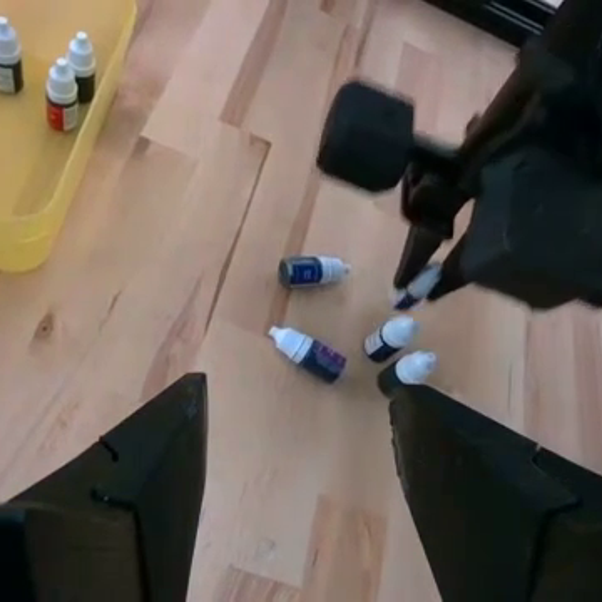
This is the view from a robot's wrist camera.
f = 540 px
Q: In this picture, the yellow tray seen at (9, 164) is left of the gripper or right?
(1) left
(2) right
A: 1
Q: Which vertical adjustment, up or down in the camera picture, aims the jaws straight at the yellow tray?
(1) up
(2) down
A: 1
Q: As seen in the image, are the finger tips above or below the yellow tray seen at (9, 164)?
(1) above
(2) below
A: 2
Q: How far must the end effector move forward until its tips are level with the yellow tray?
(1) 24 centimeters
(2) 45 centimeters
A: 1
